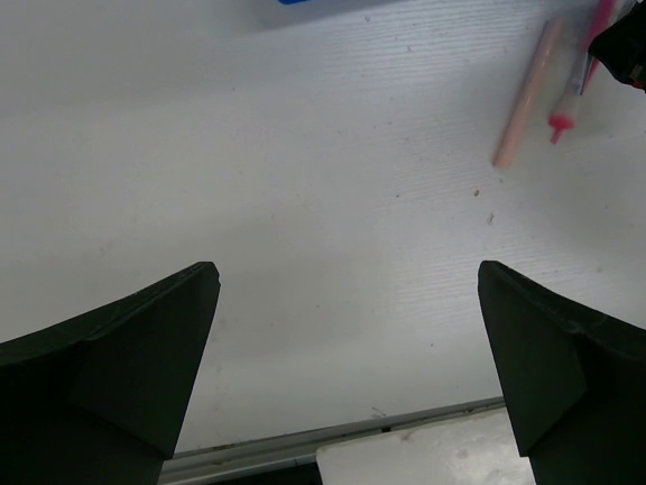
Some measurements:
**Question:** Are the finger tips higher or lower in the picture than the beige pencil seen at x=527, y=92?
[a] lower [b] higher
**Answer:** [a]

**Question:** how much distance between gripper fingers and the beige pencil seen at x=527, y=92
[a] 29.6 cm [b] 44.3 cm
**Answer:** [a]

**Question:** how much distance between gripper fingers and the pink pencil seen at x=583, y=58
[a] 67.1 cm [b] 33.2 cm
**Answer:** [b]

